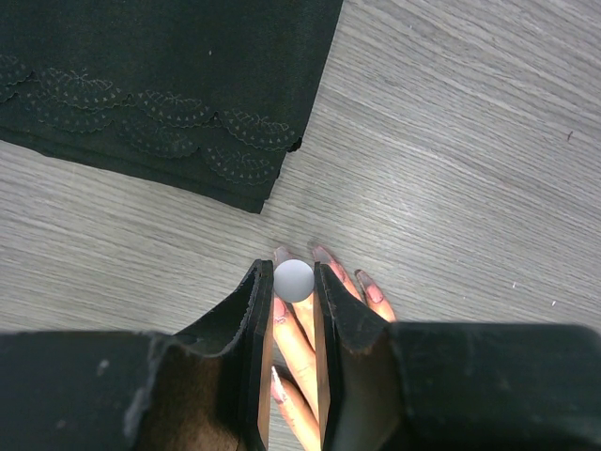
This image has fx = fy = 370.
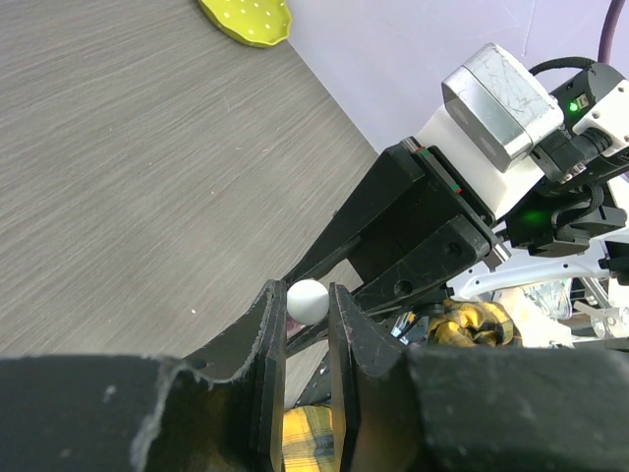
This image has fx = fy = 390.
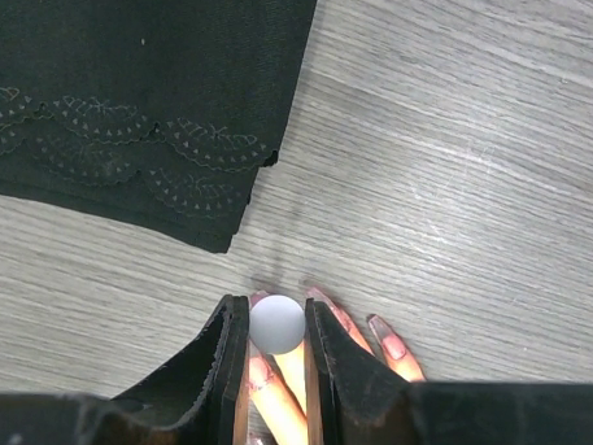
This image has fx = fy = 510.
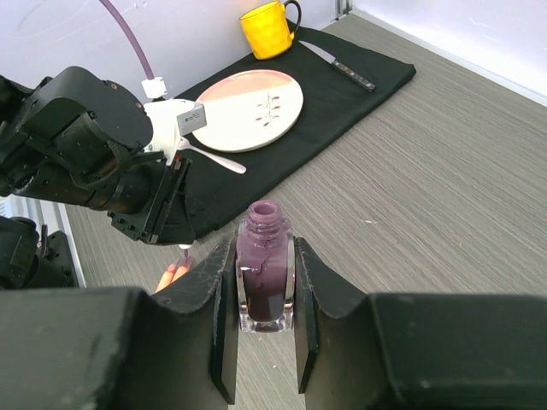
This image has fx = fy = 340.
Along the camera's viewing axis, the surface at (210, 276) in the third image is one hundred ninety-nine millimetres out.
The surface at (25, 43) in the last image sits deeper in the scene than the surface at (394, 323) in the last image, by four hundred eighty-nine millimetres.
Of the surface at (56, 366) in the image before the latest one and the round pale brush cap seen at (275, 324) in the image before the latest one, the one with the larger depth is the surface at (56, 366) in the image before the latest one.
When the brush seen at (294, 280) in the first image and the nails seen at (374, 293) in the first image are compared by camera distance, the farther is the nails.
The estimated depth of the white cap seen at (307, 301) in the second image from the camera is one hundred fifty-one millimetres.
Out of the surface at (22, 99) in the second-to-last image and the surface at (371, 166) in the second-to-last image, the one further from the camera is the surface at (371, 166) in the second-to-last image.
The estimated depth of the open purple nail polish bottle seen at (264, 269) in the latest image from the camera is one hundred fourteen millimetres.
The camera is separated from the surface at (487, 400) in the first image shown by thirty-one millimetres.
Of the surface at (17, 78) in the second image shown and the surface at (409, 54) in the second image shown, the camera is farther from the surface at (409, 54) in the second image shown.
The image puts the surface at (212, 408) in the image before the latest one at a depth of seventy-two millimetres.
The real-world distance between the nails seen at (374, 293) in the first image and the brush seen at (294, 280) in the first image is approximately seventy-two millimetres.
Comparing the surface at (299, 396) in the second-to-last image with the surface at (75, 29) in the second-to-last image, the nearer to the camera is the surface at (75, 29) in the second-to-last image.
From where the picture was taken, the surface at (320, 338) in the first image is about one hundred millimetres away.
